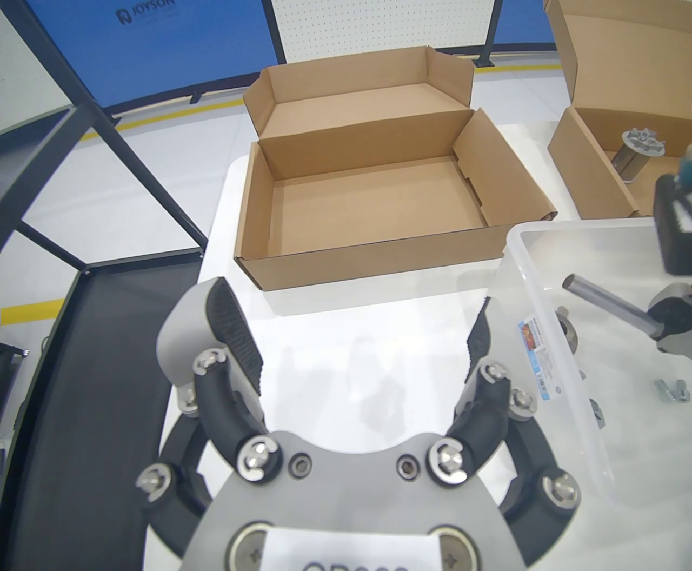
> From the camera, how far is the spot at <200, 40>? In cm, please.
The camera is 147.9 centimetres from the spot at <200, 40>.
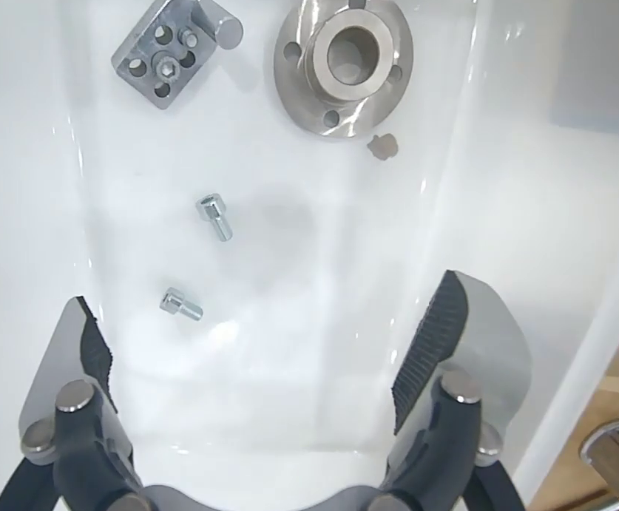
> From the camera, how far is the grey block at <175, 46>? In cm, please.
The camera is 13.5 centimetres from the grey block at <175, 46>.
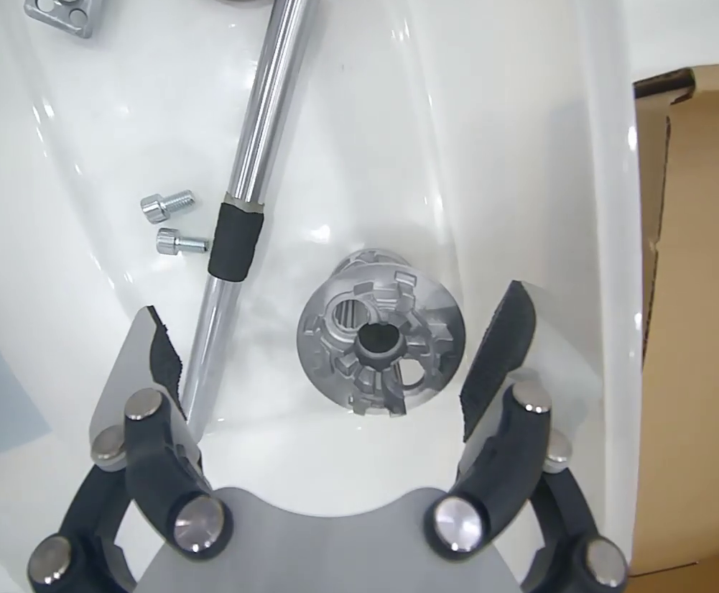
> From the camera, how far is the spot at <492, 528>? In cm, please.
The camera is 6.4 centimetres from the spot at <492, 528>.
